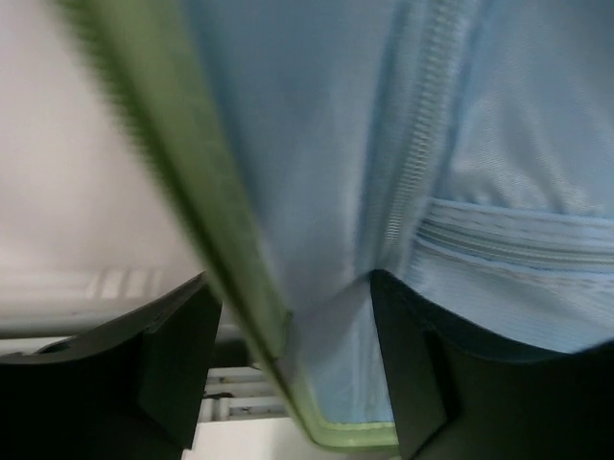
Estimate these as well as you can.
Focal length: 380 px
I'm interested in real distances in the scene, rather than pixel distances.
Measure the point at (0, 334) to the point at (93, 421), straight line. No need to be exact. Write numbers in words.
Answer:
five hundred nineteen millimetres
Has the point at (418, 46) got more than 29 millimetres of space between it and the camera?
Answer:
yes
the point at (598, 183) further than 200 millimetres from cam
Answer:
no
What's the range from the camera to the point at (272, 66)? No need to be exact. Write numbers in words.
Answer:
seventy-four millimetres
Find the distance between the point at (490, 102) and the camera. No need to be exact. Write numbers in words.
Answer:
eighty-four millimetres
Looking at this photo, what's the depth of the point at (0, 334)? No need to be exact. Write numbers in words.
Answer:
four hundred forty-nine millimetres
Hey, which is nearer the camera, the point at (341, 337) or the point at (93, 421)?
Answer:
the point at (93, 421)
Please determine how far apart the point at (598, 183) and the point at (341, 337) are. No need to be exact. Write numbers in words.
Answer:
one hundred seventeen millimetres
